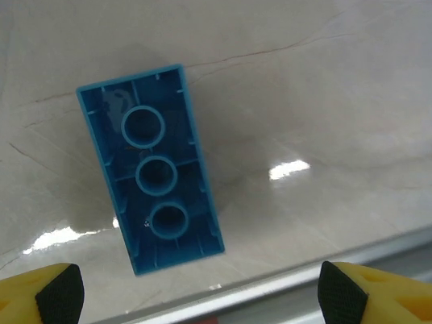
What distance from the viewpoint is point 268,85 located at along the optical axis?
12.0 centimetres

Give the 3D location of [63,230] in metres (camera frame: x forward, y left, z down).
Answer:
(0.120, 0.059, 0.027)

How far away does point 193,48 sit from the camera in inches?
4.41

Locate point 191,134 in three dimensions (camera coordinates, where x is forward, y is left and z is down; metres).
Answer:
(0.098, 0.007, -0.009)

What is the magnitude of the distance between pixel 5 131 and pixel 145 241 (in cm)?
6.3

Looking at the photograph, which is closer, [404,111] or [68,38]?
[68,38]

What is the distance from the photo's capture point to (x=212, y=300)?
0.140 metres

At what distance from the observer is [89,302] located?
0.426 ft

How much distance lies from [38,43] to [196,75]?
0.055m

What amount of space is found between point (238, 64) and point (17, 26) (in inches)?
2.99

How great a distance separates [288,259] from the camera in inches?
5.55

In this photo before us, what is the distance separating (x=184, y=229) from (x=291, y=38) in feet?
0.258

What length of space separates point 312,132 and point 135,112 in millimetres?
70

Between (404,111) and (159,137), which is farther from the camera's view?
(404,111)

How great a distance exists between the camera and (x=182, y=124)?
10.5 cm

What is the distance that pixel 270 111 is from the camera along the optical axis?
0.123 meters

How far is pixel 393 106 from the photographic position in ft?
0.431

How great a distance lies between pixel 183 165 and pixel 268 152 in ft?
0.124

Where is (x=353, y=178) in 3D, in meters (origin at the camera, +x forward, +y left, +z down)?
(0.136, -0.058, 0.007)

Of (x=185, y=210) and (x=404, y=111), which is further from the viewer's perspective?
(x=404, y=111)

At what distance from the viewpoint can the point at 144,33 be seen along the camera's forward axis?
4.25 inches
